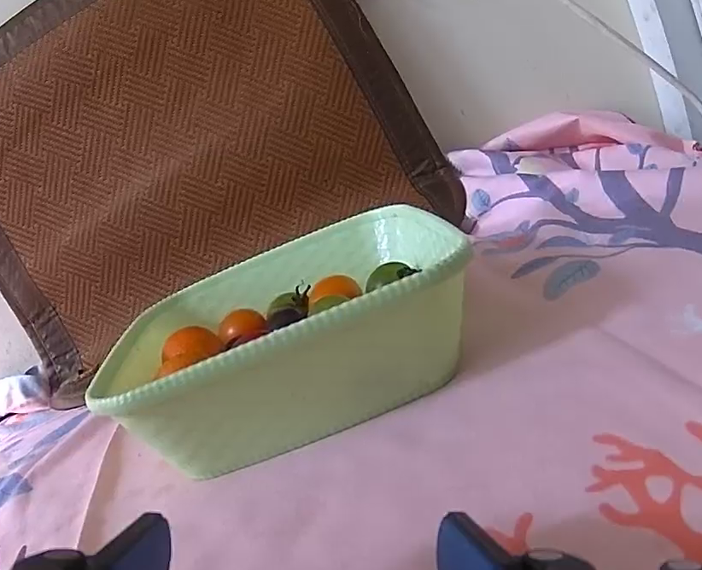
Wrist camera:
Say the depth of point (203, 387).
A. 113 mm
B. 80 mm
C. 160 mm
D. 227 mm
D.
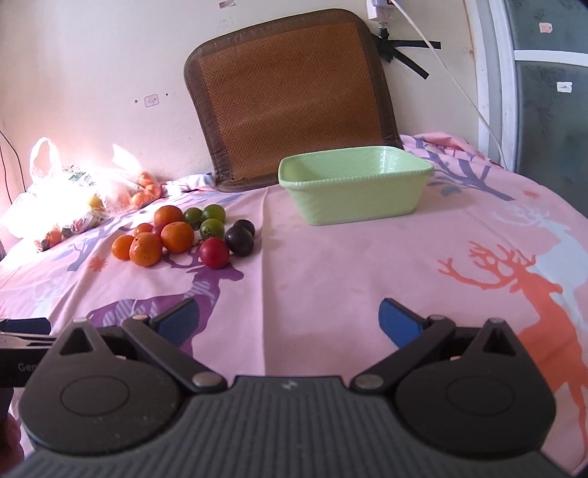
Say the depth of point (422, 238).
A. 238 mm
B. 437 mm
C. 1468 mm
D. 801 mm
A.
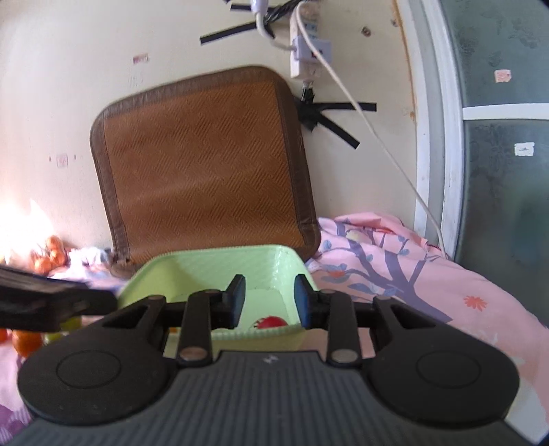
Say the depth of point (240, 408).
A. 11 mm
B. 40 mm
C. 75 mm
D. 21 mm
B.
